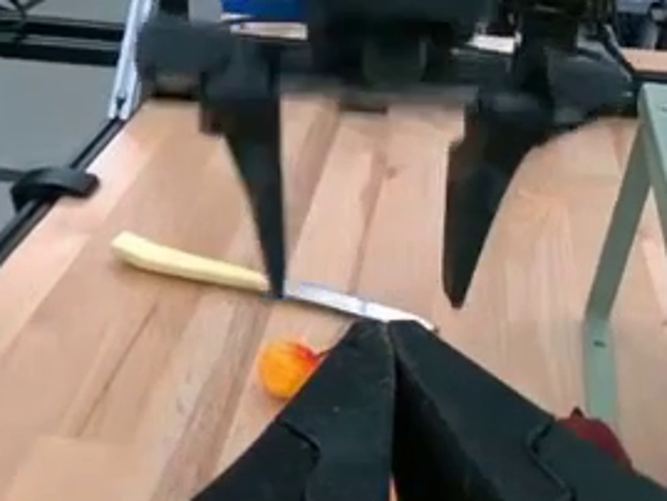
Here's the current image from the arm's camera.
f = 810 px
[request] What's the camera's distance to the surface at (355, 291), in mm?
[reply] about 509 mm
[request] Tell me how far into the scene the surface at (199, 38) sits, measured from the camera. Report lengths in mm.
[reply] about 275 mm
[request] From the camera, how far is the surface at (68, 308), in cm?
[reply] about 48 cm
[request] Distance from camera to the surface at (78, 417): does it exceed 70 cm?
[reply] no
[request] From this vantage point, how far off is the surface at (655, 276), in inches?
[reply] about 21 in
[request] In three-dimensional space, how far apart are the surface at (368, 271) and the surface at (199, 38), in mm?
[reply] about 276 mm
